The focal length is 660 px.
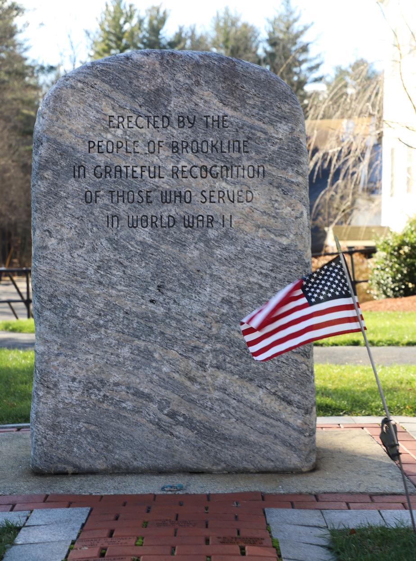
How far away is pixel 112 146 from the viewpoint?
411cm

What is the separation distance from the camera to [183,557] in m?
2.92

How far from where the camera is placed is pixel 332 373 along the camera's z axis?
6855 mm

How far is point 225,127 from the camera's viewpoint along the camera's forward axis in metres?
4.08

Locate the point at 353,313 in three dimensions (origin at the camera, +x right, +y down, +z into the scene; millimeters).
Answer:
(728, 163, 3291)

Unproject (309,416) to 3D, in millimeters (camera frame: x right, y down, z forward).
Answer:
(627, 847, 4082)

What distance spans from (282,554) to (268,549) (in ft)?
0.23

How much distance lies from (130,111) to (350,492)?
8.63 ft

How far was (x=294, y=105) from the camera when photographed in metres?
4.04

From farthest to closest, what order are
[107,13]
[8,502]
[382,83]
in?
[107,13]
[382,83]
[8,502]

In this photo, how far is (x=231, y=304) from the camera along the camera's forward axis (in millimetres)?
4062

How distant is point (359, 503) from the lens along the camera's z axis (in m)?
3.60

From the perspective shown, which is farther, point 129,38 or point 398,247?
point 129,38

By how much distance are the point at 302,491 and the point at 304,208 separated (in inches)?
66.1

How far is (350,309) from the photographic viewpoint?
331 cm

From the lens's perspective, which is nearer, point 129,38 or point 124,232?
point 124,232

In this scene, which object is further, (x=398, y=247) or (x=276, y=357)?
(x=398, y=247)

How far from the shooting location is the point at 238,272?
4.05 meters

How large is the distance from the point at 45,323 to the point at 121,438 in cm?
86

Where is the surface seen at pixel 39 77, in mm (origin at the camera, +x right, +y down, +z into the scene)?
(-9236, -11165, 36156)

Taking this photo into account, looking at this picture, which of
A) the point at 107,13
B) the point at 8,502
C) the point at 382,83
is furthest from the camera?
the point at 107,13

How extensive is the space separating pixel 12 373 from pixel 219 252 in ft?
12.1

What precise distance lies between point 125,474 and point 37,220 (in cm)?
168
